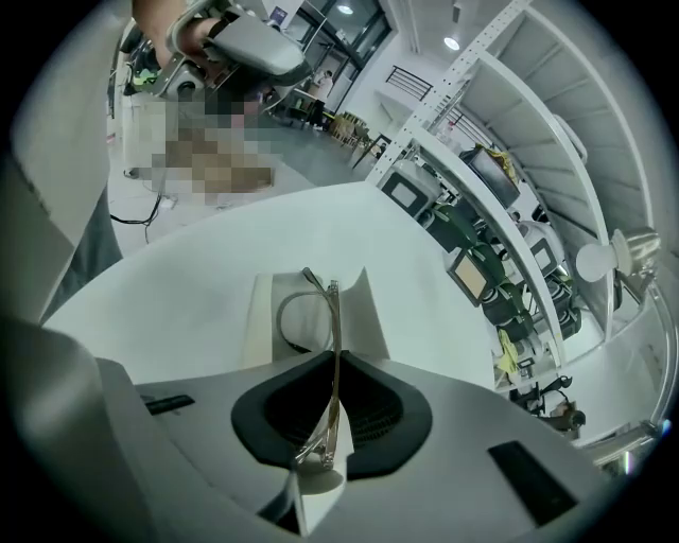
The front-to-back separation from the white table located at 202,249 back to the surface at 468,318 is 20 centimetres.
A string stretched from the surface at 336,235 to the surface at 224,256 would measure 16 centimetres.
Between the surface at 449,301 and the surface at 403,277, the lens is nearest to the surface at 403,277.
